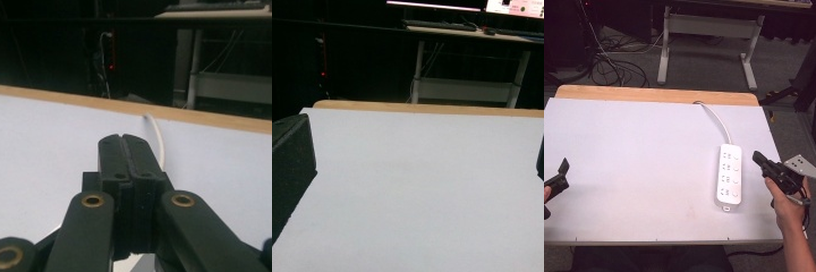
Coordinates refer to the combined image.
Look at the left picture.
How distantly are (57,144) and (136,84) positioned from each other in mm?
1762

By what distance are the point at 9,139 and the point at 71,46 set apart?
4.629 ft

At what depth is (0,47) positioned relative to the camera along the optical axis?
4.208 ft

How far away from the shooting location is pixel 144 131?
413 mm

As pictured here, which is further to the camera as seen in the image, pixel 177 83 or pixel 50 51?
pixel 177 83

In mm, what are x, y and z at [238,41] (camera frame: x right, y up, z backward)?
(676, 640, -1959)

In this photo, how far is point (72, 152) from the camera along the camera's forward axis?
13.86 inches

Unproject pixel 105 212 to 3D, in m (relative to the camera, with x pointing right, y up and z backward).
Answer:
(-0.008, -0.019, -0.066)

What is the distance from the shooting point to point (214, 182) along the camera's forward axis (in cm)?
31.1

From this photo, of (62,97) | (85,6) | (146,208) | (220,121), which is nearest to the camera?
(146,208)

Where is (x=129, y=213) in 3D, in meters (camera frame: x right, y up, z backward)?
(-0.002, -0.022, -0.077)

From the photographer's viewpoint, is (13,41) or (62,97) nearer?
(62,97)

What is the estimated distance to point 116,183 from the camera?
0.07 metres

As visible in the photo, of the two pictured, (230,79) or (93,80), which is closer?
(230,79)

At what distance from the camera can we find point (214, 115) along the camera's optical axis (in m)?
0.51

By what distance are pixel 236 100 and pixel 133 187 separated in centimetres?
194.4

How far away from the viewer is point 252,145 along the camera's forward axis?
385mm

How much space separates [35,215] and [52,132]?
0.581 ft

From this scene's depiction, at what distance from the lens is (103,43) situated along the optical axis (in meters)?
2.05

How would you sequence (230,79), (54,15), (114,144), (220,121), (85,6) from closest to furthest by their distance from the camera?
(114,144), (220,121), (54,15), (85,6), (230,79)

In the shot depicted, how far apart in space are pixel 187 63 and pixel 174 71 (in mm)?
96

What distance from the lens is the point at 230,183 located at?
0.31m

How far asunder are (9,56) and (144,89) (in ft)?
3.35
